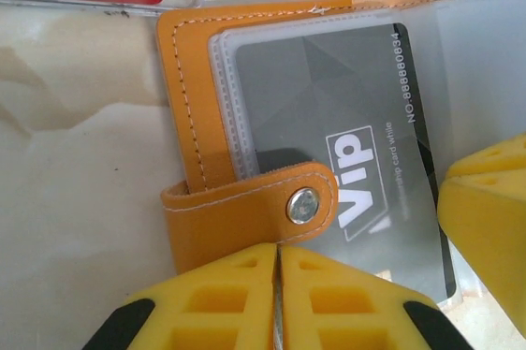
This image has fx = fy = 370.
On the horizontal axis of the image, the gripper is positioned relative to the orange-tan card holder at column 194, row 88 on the right.
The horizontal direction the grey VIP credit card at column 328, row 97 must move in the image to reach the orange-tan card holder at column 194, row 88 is left.
